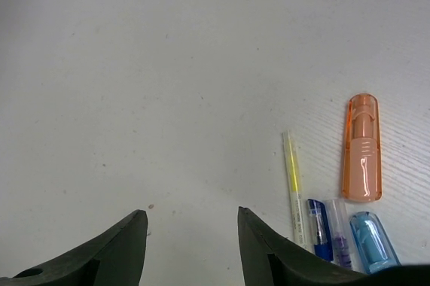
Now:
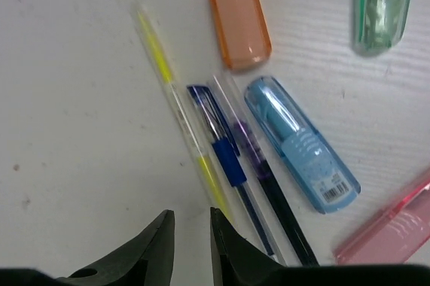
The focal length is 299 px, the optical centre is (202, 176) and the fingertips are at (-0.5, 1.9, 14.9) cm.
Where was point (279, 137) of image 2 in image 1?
[368, 259]
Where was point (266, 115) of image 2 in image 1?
[364, 240]
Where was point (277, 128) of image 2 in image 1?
[369, 252]
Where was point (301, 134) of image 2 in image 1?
[387, 263]
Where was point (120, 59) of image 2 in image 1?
[264, 161]
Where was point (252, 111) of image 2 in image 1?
[353, 232]
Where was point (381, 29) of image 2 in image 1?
out of view
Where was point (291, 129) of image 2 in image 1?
[381, 256]
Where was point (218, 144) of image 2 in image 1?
[319, 247]
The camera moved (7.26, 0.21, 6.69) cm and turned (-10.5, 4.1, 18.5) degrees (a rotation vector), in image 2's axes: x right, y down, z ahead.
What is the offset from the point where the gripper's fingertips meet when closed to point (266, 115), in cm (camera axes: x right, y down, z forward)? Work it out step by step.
Match in image 1: (364, 240)
Lens distortion: small
With the camera's turn undone = (364, 240) rotated by (10.5, -4.1, -18.5) degrees = (339, 135)
Disparity in x = 339 - 266 = 73 px
Pixels from centre = 339 - 202 = 137 px
Depth = (focal length · move right - pixels from centre · move ahead) / disparity = (299 · 7.26 - 137 · 6.69) / 73 = (2170.74 - 916.53) / 73 = 1254.21 / 73 = 17.2 cm
Right of the camera = (x - centre x) · depth / focal length = (266 - 202) · 17.2 / 299 = 3.7 cm
Down from the camera = (y - centre y) · depth / focal length = (115 - 176) · 17.2 / 299 = -3.5 cm
From the fingertips = (right, down, depth) - fingertips = (3.7, -3.5, 17.2) - (-0.5, 1.9, 14.9) = (4.2, -5.4, 2.3) cm
Would the fingertips close on that exact spot? no
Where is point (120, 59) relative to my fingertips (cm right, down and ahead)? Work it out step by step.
Match in image 1: (264, 161)
Lens distortion: small
With the camera's turn undone = (264, 161) rotated by (10.5, -4.1, -18.5) degrees = (227, 90)
Disparity in x = 227 - 120 = 107 px
Pixels from centre = 227 - 202 = 25 px
Depth = (focal length · move right - pixels from centre · move ahead) / disparity = (299 · 7.26 - 25 · 6.69) / 107 = (2170.74 - 167.25) / 107 = 2003.49 / 107 = 18.7 cm
Right of the camera = (x - centre x) · depth / focal length = (120 - 202) · 18.7 / 299 = -5.1 cm
Down from the camera = (y - centre y) · depth / focal length = (59 - 176) · 18.7 / 299 = -7.3 cm
From the fingertips = (right, down, depth) - fingertips = (-5.1, -7.3, 18.7) - (-0.5, 1.9, 14.9) = (-4.6, -9.2, 3.8) cm
Would the fingertips close on that exact spot? no
